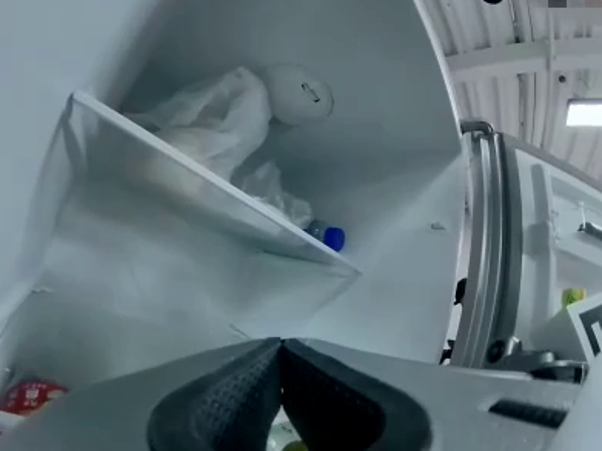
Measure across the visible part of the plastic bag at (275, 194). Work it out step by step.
Real size ≈ 12.0 cm
Opposite edges: (252, 171), (307, 225)
Size in pixels = sqrt((307 - 252)^2 + (225 - 171)^2) = 77 px
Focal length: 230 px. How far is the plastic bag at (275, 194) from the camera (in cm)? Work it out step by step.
Depth = focal length * real size / size in pixels = 230 * 12.0 / 77 = 35.8 cm
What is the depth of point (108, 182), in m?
0.34
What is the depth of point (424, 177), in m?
0.36
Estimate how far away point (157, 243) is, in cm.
41.5
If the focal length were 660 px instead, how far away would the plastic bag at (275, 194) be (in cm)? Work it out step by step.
Depth = focal length * real size / size in pixels = 660 * 12.0 / 77 = 102.9 cm
